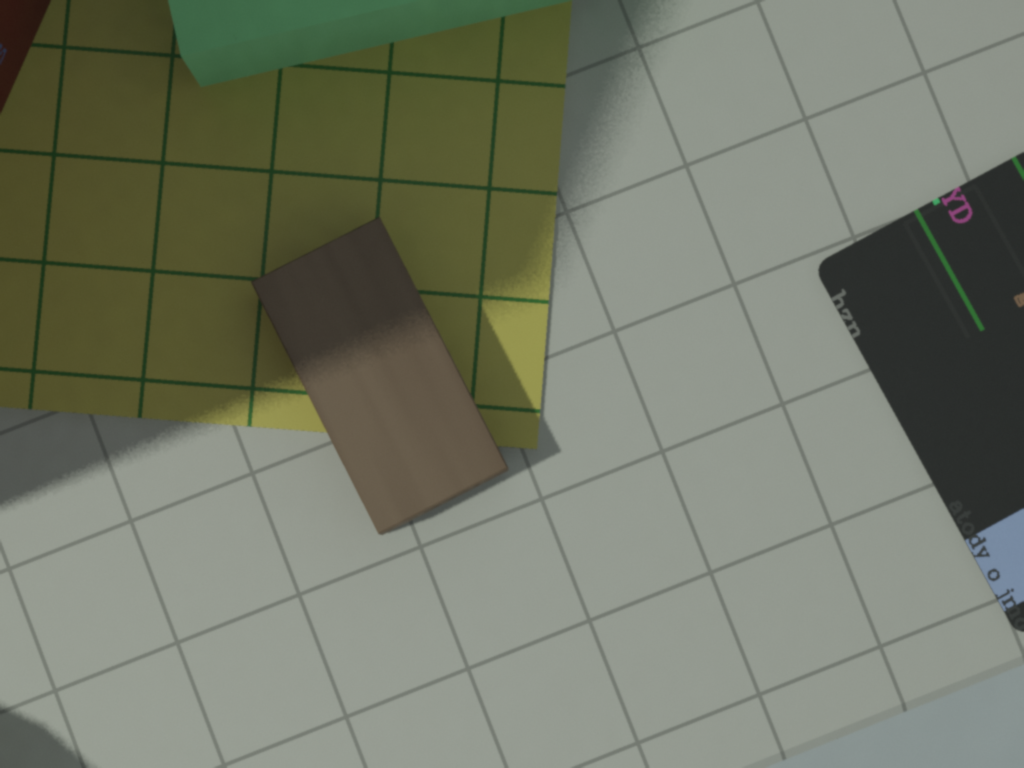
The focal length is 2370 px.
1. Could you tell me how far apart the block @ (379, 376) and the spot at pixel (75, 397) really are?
Around 0.064 meters, point to point.
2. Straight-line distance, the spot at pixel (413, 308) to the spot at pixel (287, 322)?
~0.025 meters
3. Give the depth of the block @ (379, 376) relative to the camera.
It's roughly 0.466 meters from the lens.
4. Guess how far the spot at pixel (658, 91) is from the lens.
Roughly 0.487 meters.
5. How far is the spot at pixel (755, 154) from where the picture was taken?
0.486 meters, roughly.
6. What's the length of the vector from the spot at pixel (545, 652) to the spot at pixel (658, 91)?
Close to 0.117 meters.
